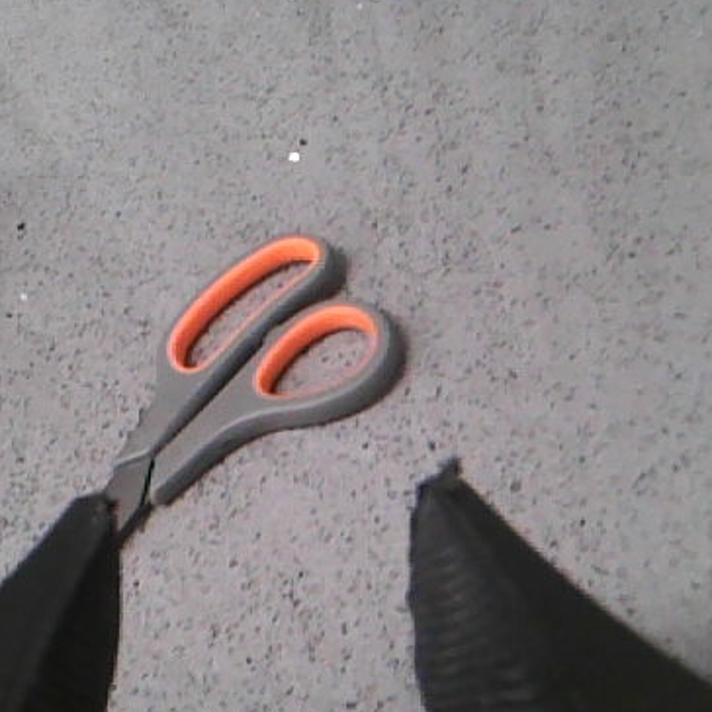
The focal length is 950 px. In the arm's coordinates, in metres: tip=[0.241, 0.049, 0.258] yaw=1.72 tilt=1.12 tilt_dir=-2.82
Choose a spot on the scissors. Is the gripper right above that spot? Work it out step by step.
Scissors: at (253, 366)
Where the gripper would land: below the image
Error right in the image ≈ -0.049 m
Error up in the image ≈ 0.134 m
Image right, in the arm's axes = (cos(yaw), sin(yaw)) = (cos(1.72), sin(1.72)) = (-0.149, 0.989)
Image up, in the arm's axes = (-sin(yaw), cos(yaw)) = (-0.989, -0.149)
Move = error right * image right + error up * image up = -0.049 * (-0.149, 0.989) + 0.134 * (-0.989, -0.149) = (-0.125, -0.068) m
Target = tip + move = (0.241, 0.049) + (-0.125, -0.068) = (0.116, -0.019) m
Length of the move = sqrt((-0.125)^2 + (-0.068)^2) = 0.142 m
Lined up (within 0.02 m)? 0.142 >= 0.02, so no
